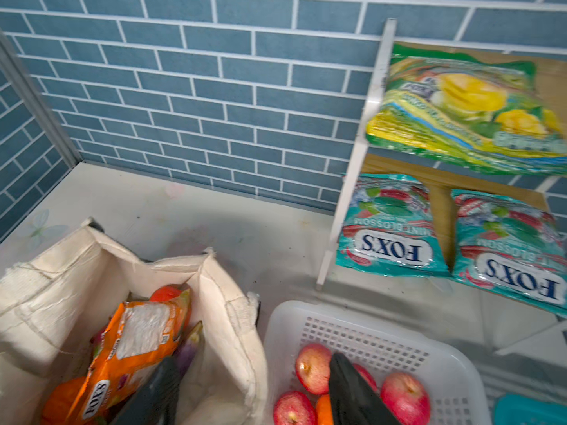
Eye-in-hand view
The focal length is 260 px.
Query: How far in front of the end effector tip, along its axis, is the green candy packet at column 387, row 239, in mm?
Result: Approximately 238 mm.
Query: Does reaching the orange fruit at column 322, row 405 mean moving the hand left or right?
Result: Right.
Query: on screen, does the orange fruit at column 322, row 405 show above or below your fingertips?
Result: Below.
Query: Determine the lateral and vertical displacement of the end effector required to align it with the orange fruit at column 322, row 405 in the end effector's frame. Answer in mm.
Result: Right 101 mm, down 285 mm.
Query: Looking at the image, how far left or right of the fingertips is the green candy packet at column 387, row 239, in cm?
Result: Right 18.8 cm.
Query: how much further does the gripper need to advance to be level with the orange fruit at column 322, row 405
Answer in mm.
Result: Approximately 148 mm.
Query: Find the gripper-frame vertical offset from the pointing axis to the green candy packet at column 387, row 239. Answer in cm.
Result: Down 9.5 cm.
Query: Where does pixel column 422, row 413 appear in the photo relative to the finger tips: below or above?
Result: Below.
